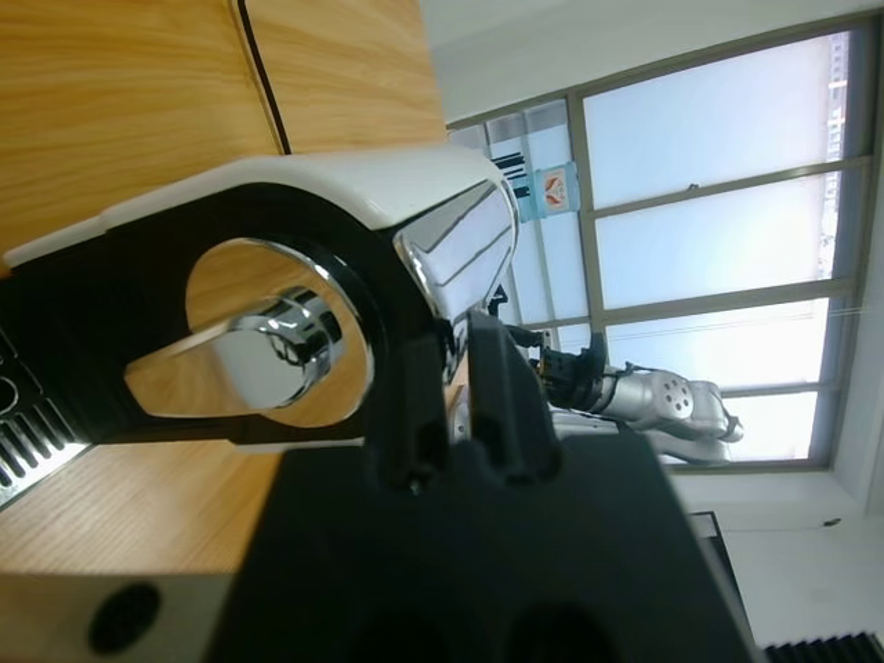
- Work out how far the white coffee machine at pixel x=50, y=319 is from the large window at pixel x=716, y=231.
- approximately 2728 millimetres
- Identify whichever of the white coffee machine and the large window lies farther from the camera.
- the large window
